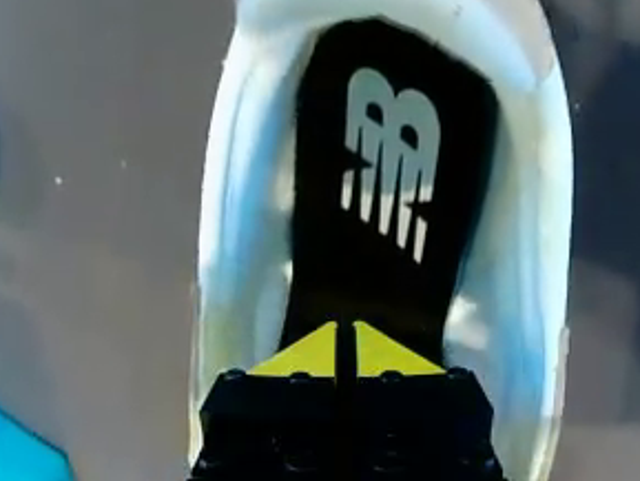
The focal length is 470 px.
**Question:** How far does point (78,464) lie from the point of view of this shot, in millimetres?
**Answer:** 319

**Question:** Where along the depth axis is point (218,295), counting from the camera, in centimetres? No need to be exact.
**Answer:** 12

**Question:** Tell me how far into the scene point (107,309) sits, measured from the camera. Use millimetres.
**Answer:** 243

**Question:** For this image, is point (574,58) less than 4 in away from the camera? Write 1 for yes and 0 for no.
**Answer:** 0

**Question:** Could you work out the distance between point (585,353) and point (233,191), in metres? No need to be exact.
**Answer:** 0.18

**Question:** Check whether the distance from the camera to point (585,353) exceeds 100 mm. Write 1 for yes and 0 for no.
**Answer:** 1

